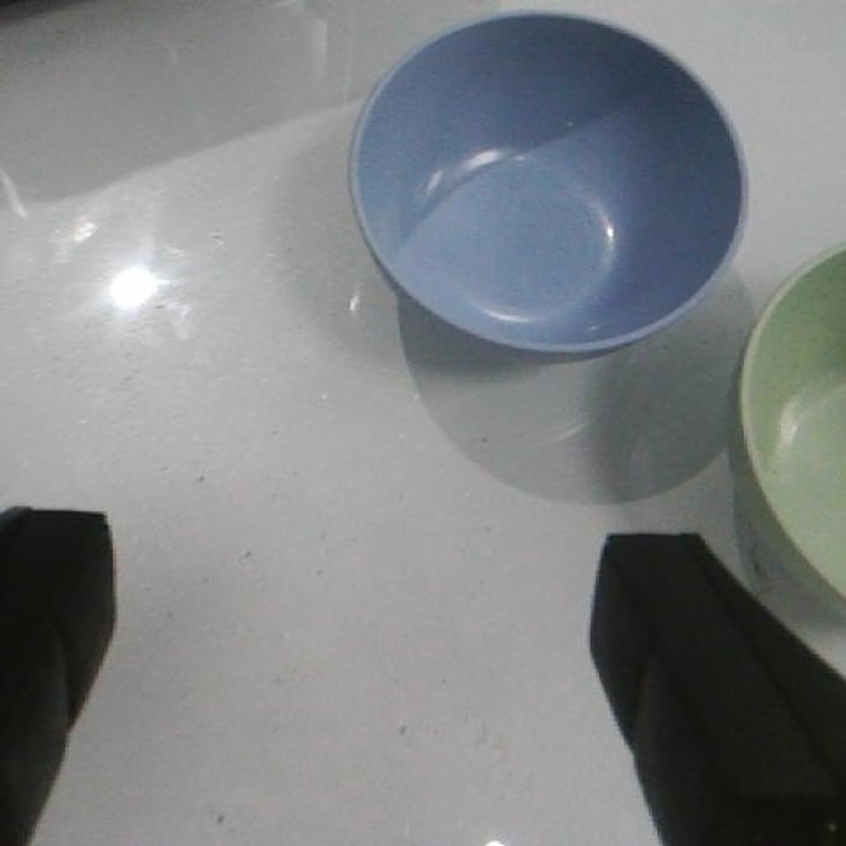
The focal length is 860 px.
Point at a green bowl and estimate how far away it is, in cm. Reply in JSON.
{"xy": [834, 379], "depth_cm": 31.9}
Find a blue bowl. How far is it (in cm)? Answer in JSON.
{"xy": [549, 180], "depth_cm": 35.6}
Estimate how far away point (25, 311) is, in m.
0.339
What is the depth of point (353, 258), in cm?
34.8
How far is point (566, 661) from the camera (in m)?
0.295
